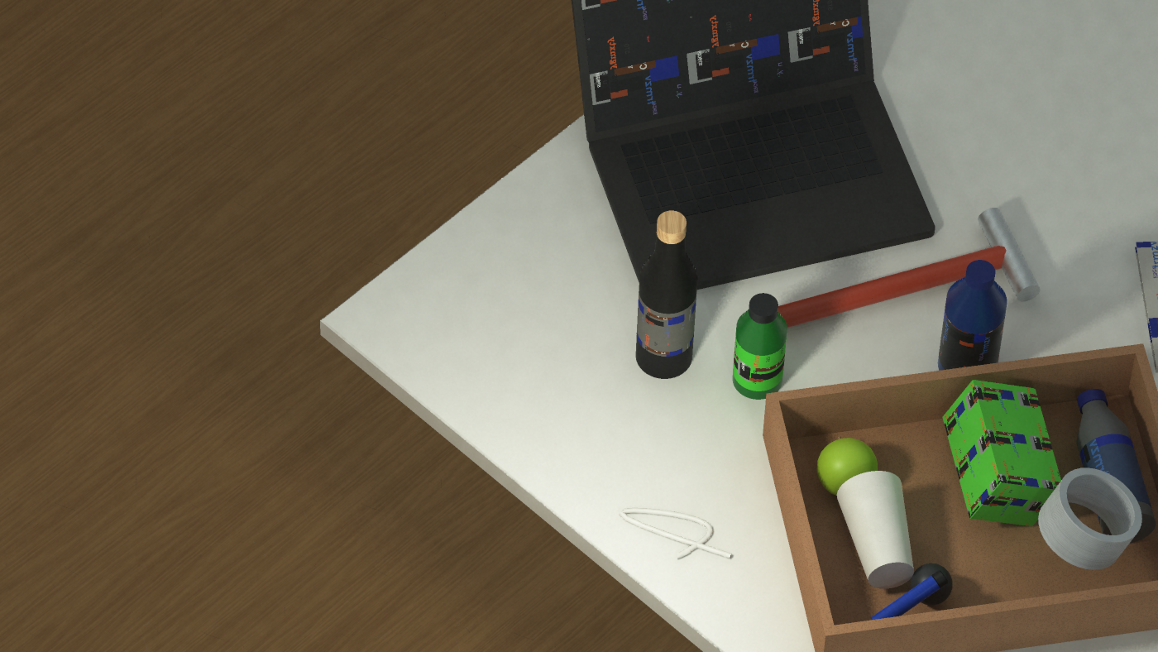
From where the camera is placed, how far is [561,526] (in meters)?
4.998

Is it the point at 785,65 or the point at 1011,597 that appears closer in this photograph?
the point at 1011,597

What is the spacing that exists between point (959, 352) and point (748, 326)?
0.745 ft

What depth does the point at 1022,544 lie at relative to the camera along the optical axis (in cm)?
497.5

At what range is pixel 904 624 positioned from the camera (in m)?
4.829

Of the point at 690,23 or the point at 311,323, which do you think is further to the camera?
the point at 311,323

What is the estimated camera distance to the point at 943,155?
5.279 m

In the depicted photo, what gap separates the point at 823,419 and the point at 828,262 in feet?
0.753

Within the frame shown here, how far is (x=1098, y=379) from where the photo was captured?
5.059 m

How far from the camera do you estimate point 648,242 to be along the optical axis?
5185 millimetres

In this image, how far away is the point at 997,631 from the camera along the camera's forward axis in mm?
4870

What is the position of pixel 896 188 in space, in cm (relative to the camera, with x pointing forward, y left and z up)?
(523.6, -34.3, 14.9)

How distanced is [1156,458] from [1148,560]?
10.9 centimetres

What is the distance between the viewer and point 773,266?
16.963ft

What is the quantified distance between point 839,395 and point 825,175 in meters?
0.338

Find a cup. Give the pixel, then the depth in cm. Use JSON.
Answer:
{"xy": [878, 526], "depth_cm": 491.0}

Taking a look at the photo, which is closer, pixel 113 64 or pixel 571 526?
pixel 571 526

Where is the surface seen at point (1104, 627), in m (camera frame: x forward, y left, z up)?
(4.900, -0.531, -0.305)
